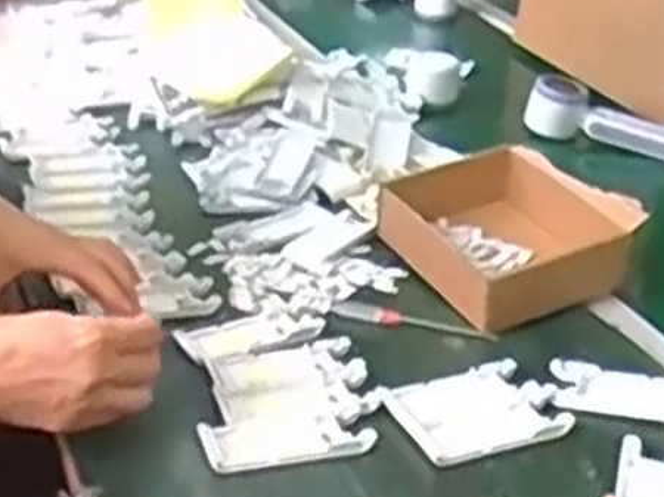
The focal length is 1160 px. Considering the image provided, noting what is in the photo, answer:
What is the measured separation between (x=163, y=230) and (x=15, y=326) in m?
0.30

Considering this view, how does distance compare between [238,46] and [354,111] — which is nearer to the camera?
[354,111]

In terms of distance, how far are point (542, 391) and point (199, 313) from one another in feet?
0.84

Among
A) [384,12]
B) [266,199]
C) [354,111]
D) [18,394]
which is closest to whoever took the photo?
[18,394]

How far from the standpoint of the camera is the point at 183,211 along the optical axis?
990mm

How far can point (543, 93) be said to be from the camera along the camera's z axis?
3.882 feet

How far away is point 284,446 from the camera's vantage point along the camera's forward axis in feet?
2.36

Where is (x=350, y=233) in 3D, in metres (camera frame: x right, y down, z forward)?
(0.016, -0.013, 0.977)

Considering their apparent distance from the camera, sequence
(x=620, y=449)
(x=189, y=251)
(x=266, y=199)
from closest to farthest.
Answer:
(x=620, y=449)
(x=189, y=251)
(x=266, y=199)

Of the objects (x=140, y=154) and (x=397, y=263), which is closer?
(x=397, y=263)

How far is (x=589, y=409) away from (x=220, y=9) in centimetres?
66.2

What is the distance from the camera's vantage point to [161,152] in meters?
1.11

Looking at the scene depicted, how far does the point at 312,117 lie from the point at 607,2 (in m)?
0.41

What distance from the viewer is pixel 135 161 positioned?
108.0 cm

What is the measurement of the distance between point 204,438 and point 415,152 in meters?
0.46

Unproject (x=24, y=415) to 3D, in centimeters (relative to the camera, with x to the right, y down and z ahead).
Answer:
(-17.3, 9.3, 66.0)

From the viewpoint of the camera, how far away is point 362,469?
71.3 cm

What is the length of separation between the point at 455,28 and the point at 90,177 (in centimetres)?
67.3

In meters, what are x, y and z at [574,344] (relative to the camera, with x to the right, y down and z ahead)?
(0.176, 0.069, 0.845)

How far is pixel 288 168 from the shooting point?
105.3 centimetres

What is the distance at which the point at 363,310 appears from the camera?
873 mm

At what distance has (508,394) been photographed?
77.6 centimetres

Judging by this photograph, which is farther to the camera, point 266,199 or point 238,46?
point 238,46
